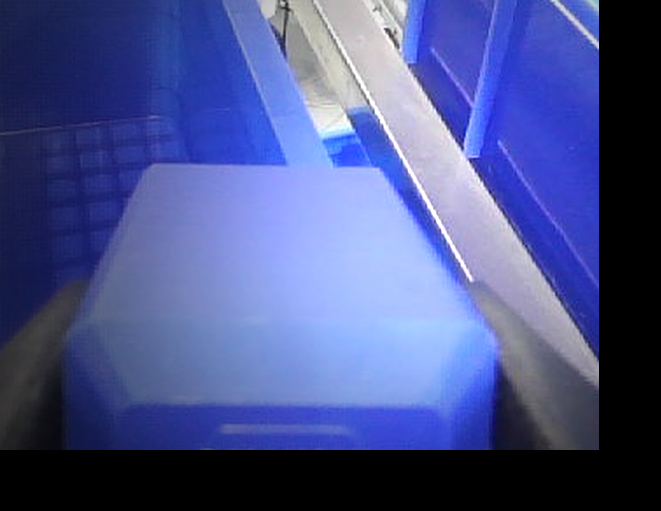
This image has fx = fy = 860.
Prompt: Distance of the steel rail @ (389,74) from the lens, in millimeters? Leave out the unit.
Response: 568

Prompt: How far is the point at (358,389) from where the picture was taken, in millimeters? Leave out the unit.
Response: 84

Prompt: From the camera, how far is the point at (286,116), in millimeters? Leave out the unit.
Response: 313

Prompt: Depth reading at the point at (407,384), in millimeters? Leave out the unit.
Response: 85

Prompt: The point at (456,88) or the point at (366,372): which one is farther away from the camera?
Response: point at (456,88)

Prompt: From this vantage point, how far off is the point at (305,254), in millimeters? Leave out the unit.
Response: 106

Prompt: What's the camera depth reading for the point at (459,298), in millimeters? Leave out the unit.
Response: 98

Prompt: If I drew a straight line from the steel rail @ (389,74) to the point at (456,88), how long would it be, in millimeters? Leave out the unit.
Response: 46

